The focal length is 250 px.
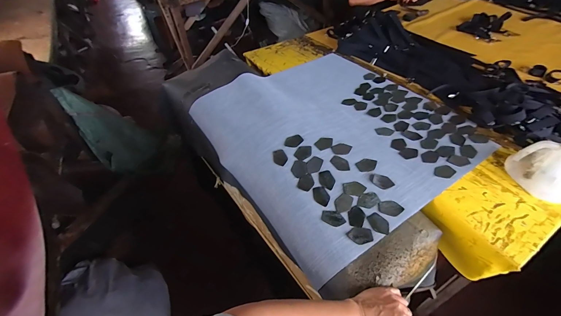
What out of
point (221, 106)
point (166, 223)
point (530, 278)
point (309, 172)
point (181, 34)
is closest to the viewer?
point (309, 172)

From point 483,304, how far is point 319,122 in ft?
4.96

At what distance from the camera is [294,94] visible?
931 mm

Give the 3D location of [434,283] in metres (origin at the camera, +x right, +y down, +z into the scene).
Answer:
(0.473, 0.387, 0.784)

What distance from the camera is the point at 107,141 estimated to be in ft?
5.22

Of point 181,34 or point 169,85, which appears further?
point 181,34

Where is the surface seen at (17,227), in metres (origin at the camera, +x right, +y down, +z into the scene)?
(-0.595, 0.157, 0.577)

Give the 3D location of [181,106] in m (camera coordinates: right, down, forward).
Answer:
(-0.391, -0.206, 1.011)

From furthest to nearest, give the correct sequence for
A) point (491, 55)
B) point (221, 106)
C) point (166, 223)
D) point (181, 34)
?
point (181, 34)
point (166, 223)
point (491, 55)
point (221, 106)

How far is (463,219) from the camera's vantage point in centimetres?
57.8

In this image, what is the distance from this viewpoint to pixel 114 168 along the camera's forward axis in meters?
1.66

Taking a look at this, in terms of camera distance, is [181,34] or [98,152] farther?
[181,34]

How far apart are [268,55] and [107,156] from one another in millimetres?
1183

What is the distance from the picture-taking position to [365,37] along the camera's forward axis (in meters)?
1.15

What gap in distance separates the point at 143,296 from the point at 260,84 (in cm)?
102.4

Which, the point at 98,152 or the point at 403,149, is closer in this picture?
the point at 403,149

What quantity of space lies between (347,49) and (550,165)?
84.8cm

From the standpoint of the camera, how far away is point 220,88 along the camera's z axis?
962mm

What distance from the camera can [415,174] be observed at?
2.176 feet

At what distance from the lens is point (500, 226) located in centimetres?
56.1

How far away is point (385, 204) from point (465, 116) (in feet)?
1.52

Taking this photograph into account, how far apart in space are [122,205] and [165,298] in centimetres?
69.7

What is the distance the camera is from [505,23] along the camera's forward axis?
1.26 metres
